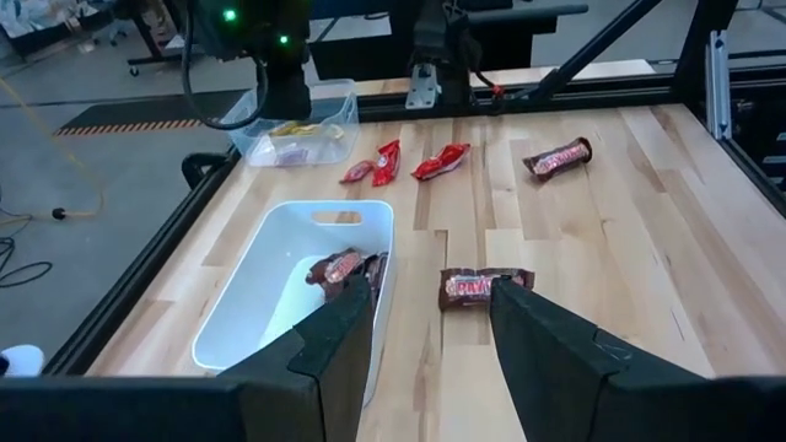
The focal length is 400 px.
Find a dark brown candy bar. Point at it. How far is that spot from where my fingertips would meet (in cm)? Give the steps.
Where the fingertips would meet: pixel (433, 294), depth ≈ 11.0 cm
Dark brown candy bar: pixel (558, 160), depth ≈ 52.4 cm
Forward = object depth − fingertip depth = 52.4 − 11.0 = 41.4 cm
Right of the fingertips ≈ 20.4 cm
Down from the fingertips ≈ -10.4 cm
Total distance = √(forward² + right² + down²) = √(41.4² + 20.4² + (-10.4)²) = 47.3 cm
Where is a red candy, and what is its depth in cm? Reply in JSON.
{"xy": [446, 161], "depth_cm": 56.5}
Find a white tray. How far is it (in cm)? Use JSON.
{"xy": [268, 298], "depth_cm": 41.4}
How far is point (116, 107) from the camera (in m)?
3.226
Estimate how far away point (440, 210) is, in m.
0.510
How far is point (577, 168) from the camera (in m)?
0.535
